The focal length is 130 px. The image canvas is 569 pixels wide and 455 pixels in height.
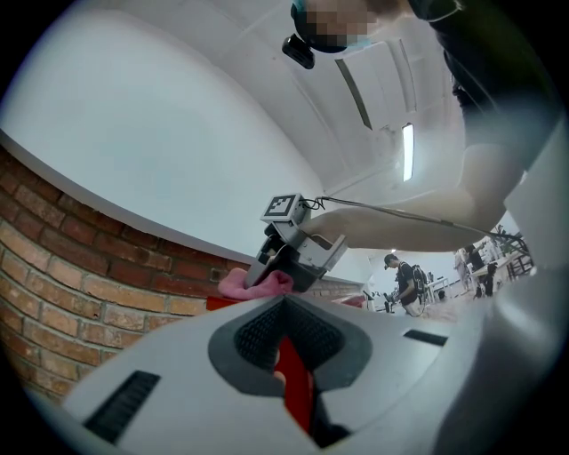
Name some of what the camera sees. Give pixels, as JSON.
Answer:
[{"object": "strip light", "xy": [409, 151]}]

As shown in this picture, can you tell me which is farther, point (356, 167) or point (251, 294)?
point (356, 167)

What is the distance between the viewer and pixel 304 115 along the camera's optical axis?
140.8cm

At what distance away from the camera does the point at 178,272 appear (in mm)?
341

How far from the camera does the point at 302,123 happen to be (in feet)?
4.92

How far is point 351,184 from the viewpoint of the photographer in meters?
1.94

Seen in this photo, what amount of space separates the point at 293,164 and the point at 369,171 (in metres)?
1.33

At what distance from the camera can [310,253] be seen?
0.19 metres

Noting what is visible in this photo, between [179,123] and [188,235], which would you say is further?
[179,123]

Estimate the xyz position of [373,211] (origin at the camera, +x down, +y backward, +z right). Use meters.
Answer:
(-0.025, -0.171, 0.134)

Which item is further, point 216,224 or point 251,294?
point 216,224

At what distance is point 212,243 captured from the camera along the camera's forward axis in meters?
0.33

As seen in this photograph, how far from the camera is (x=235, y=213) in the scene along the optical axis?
43.6 centimetres

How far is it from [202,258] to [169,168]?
0.30 meters

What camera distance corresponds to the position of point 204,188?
1.193 feet

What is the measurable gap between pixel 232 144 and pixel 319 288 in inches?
46.11

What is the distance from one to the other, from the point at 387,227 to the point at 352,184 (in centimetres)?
215.6

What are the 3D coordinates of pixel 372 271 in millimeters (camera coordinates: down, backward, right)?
(1084, -2922, 2281)
